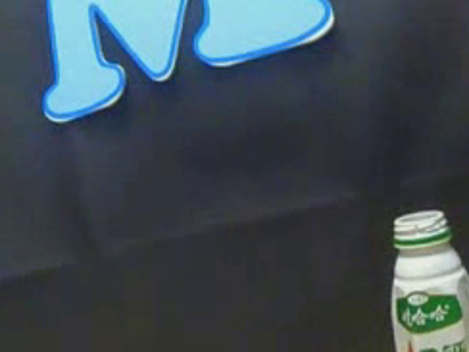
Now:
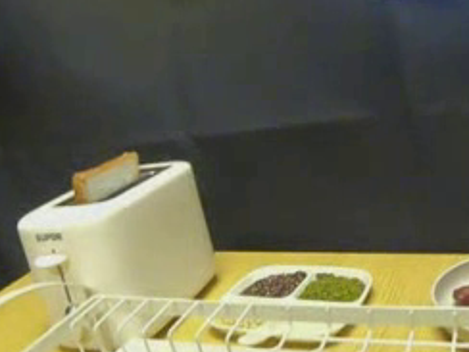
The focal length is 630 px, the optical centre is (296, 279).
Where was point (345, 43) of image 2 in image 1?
[32, 182]
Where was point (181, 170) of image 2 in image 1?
out of view
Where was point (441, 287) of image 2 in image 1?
out of view
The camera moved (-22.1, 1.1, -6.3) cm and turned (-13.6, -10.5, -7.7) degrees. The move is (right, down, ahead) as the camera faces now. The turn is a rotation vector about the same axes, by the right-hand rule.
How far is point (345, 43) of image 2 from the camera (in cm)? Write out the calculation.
Same point in image 1: (32, 182)
Lens distortion: too large to triangulate
Depth ≈ 71.4 cm
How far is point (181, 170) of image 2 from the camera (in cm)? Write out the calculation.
Same point in image 1: out of view, so can't triangulate
Depth ≈ 69.8 cm
